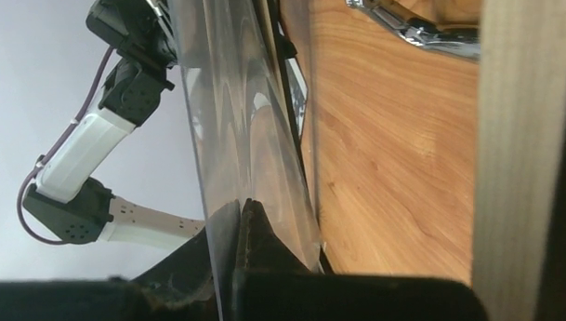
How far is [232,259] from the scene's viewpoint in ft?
0.302

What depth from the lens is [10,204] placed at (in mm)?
951

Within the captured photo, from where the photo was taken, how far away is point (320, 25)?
32.3 centimetres

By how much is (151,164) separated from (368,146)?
82.2 cm

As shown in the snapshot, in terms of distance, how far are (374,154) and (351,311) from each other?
9.05 inches

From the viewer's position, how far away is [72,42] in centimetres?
84.3

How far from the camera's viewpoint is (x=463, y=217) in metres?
0.172

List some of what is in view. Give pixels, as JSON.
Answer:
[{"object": "clear sheet", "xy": [228, 79]}]

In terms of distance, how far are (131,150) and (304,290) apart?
100.4cm

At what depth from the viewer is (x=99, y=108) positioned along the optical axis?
48.6 cm

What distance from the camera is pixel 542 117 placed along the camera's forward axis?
47mm

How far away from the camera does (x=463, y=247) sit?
17.6cm

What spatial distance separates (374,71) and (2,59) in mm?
907

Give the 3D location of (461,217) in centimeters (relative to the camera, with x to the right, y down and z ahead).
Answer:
(7.5, 2.4, 17.4)

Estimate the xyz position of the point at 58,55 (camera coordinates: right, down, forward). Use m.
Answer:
(-0.500, -0.233, 0.846)

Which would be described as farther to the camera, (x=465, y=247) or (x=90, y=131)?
(x=90, y=131)

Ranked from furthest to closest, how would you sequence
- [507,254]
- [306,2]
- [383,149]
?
[306,2] → [383,149] → [507,254]

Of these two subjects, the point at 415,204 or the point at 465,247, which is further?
the point at 415,204
